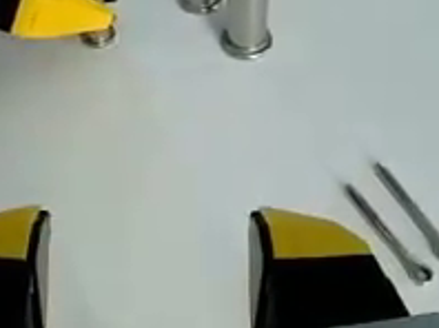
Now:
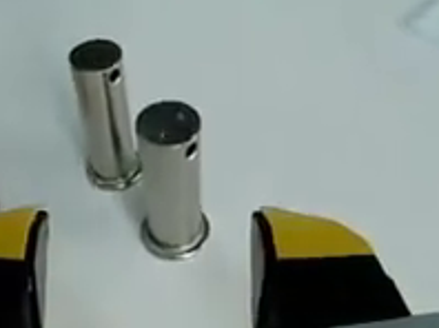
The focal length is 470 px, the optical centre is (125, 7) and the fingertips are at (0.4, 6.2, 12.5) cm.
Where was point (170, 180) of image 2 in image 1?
out of view
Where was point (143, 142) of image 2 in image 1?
out of view
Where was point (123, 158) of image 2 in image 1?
out of view
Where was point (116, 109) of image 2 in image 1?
out of view
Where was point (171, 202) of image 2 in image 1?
[245, 5]
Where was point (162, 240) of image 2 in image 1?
[238, 43]
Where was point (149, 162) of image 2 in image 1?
out of view
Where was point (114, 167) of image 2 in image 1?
out of view
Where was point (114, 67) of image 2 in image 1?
out of view
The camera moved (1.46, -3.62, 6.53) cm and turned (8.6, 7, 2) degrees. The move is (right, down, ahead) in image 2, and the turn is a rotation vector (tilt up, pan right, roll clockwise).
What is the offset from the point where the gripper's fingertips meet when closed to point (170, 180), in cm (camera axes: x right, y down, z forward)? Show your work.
Match in image 1: out of view, so can't triangulate
Estimated depth ≈ 13.7 cm
Right of the camera ≈ 1.4 cm
Down from the camera ≈ 5.3 cm
From the fingertips = (right, down, depth) − fingertips = (1.4, 5.3, 13.7) − (0.4, 6.2, 12.5) = (1.0, -0.9, 1.2) cm
Between the fingers? maybe
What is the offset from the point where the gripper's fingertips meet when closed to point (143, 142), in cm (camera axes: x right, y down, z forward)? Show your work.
Match in image 1: out of view, so can't triangulate
Estimated depth ≈ 13.5 cm
Right of the camera = (x − centre x) × depth ÷ focal length = (143 − 125) × 13.5 ÷ 470 = 0.5 cm
Down from the camera = (y − centre y) × depth ÷ focal length = (142 − 7) × 13.5 ÷ 470 = 3.9 cm
From the fingertips = (right, down, depth) − fingertips = (0.5, 3.9, 13.5) − (0.4, 6.2, 12.5) = (0.1, -2.3, 1.0) cm
Between the fingers? no
